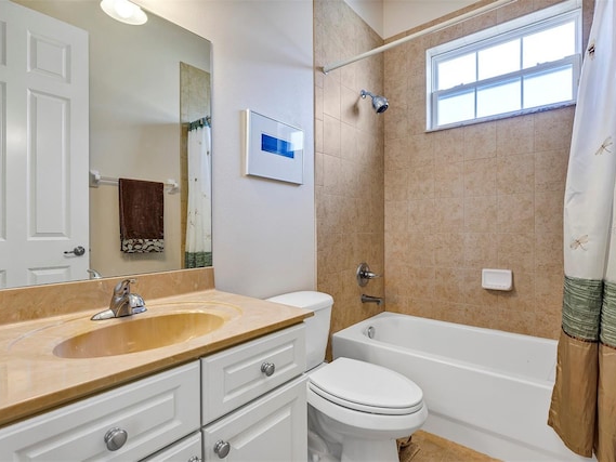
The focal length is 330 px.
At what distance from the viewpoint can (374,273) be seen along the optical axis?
2396 mm

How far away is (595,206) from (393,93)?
5.31ft

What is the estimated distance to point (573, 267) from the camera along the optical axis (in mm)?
1326

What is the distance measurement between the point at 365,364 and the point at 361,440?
320 mm

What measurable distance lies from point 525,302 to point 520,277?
15 centimetres

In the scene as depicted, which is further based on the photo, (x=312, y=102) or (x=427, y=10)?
(x=427, y=10)

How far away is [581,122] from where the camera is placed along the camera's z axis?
52.8 inches

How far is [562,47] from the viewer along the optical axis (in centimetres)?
200

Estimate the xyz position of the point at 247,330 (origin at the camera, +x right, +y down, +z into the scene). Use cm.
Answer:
(-15, 25, 80)

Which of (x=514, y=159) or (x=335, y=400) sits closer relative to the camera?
(x=335, y=400)

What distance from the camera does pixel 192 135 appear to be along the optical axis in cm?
126

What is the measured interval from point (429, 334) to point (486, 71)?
184 cm

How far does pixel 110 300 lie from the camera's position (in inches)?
39.0

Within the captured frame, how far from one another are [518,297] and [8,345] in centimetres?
239

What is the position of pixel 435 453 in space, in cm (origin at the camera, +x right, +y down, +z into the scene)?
(63, 111, 163)

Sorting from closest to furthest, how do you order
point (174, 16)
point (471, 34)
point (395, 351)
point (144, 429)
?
point (144, 429) → point (174, 16) → point (395, 351) → point (471, 34)

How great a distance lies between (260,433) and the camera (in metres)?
0.84

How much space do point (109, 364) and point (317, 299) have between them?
107cm

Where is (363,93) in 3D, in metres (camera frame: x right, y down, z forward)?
(0.36, -0.91, 2.17)

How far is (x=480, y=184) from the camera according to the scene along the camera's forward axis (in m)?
2.16

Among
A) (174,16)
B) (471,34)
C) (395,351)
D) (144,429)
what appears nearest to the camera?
(144,429)

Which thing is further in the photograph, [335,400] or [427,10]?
[427,10]

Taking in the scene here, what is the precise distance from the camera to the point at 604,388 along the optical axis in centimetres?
121
